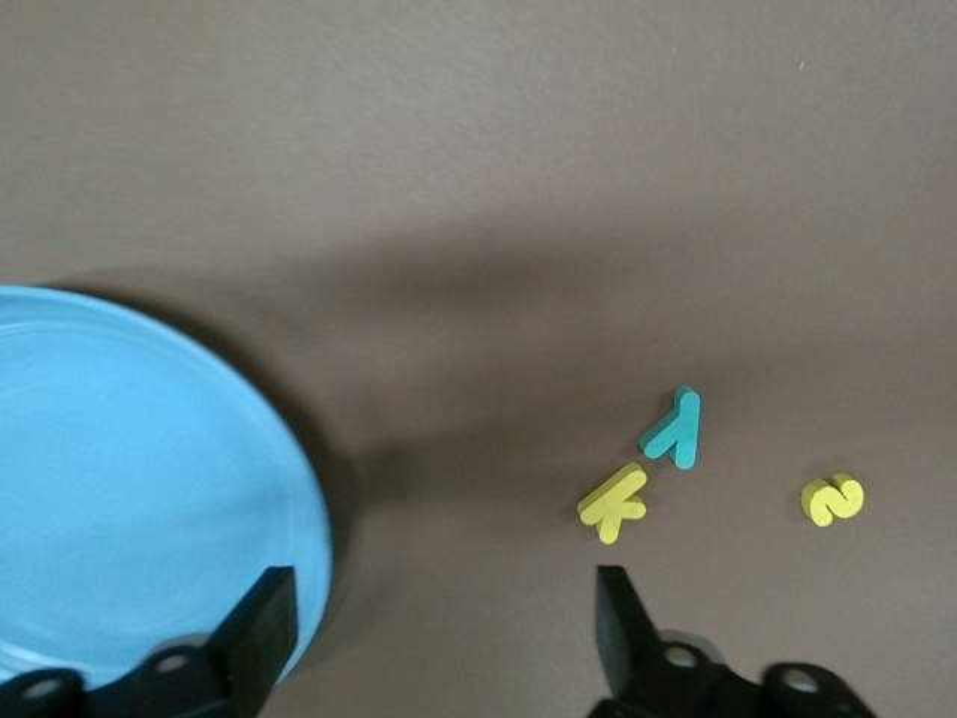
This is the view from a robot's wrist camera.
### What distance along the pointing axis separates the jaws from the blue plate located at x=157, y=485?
2.6 in.

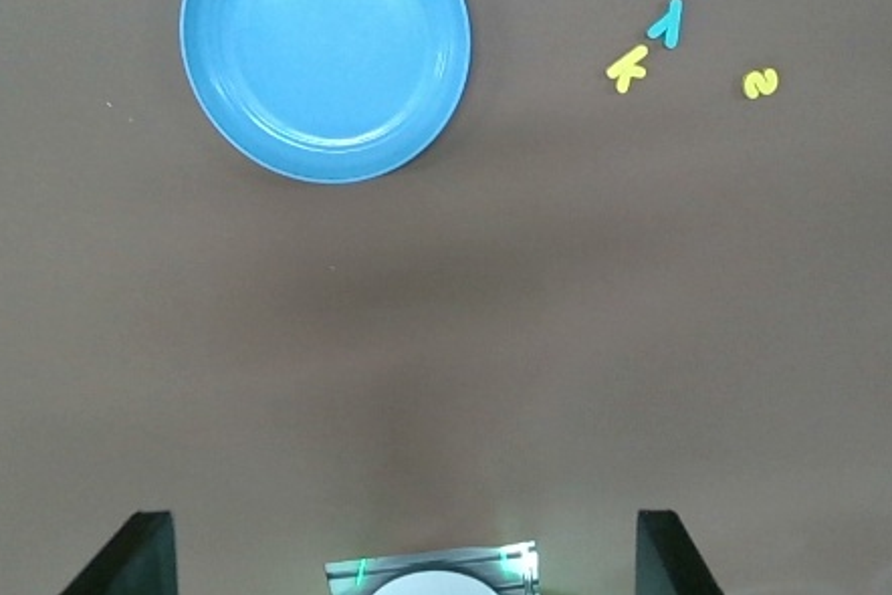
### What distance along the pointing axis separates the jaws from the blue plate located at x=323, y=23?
15.8 in.

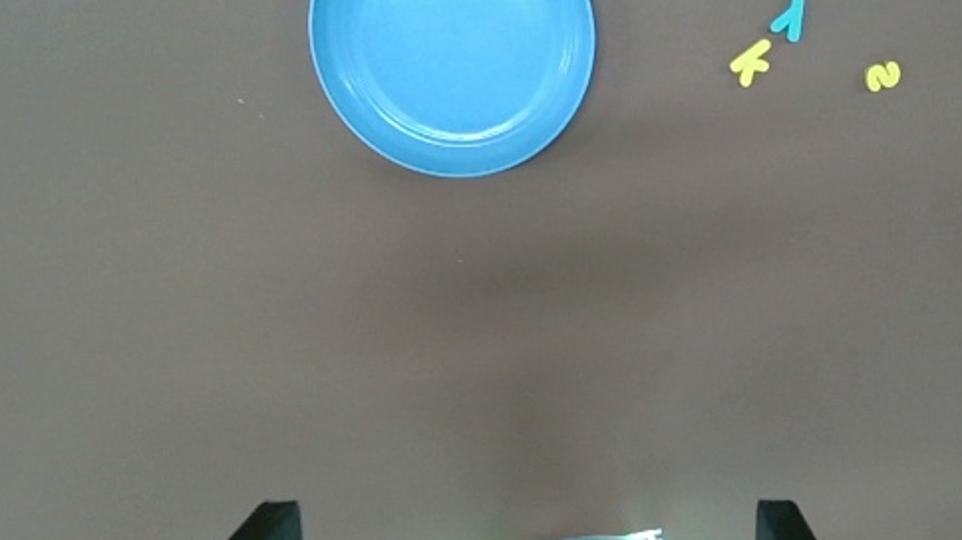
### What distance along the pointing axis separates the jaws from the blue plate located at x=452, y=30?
15.8 in.

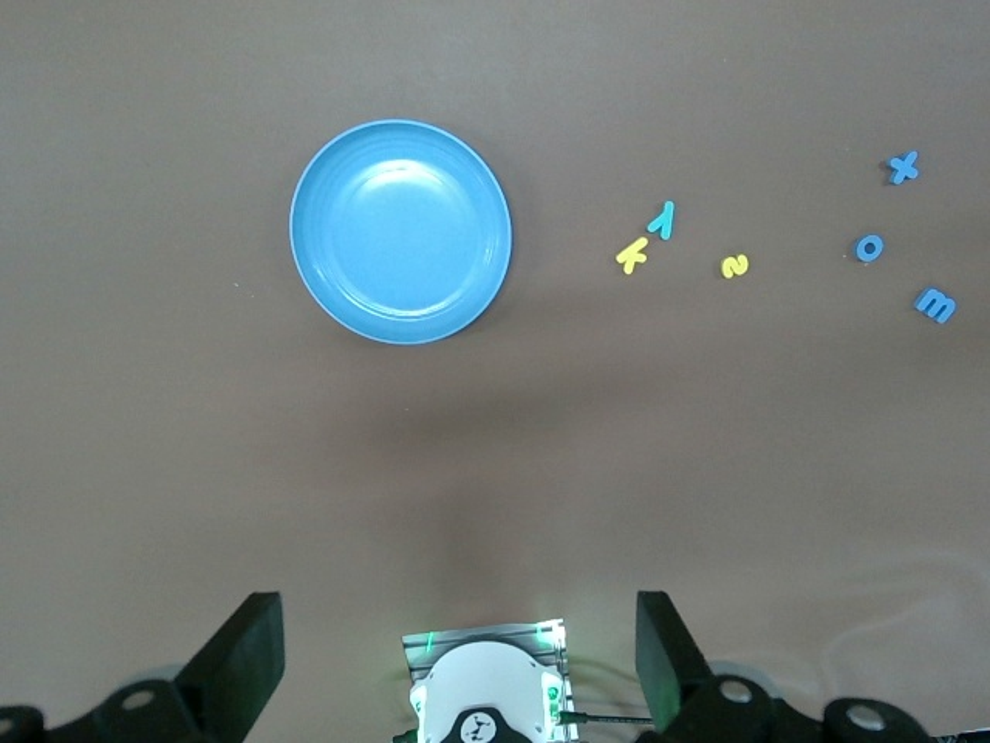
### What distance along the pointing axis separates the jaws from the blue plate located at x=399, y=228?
15.9 in.

